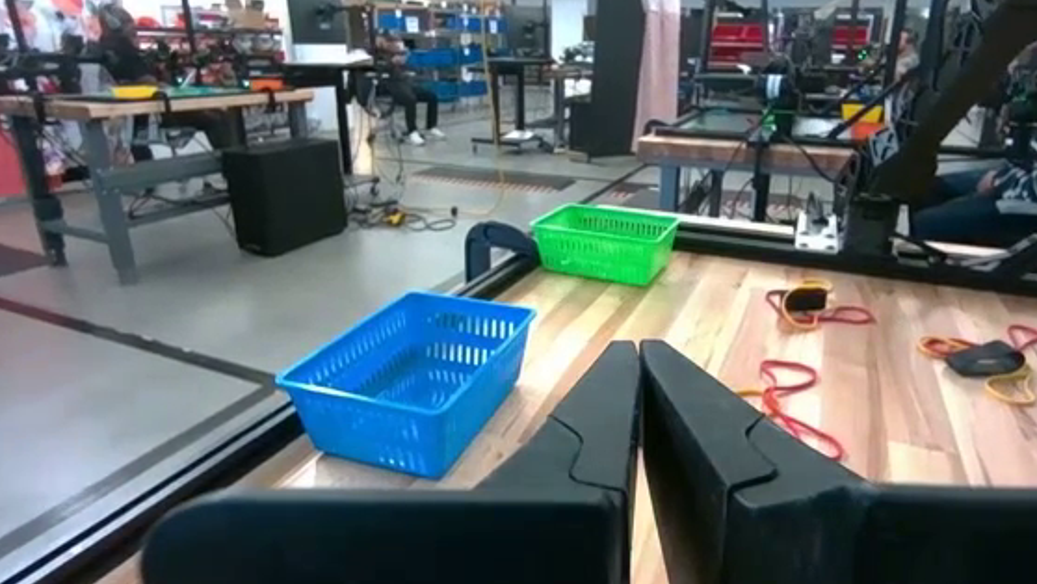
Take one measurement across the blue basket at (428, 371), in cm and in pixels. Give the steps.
Physical size ~ 12.9 cm
Edge pixels: (312, 353), (504, 399)
Apparent size = sqrt((504 - 312)**2 + (399 - 353)**2) = 197 px
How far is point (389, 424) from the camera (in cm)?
33.8
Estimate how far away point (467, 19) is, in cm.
488.2
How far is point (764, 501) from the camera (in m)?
0.054
